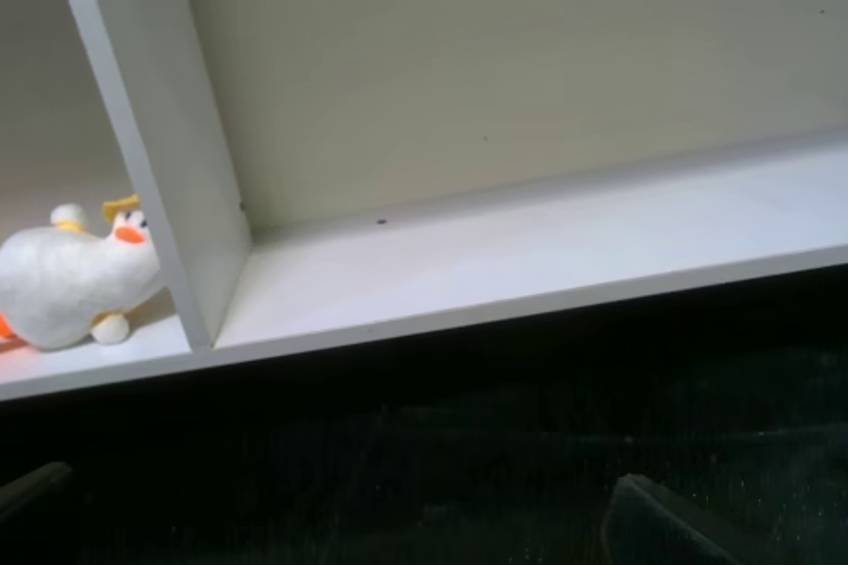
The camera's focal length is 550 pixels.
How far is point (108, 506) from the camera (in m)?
0.35
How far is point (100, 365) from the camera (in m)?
0.32
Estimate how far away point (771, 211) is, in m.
0.35
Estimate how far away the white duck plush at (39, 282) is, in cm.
33.0
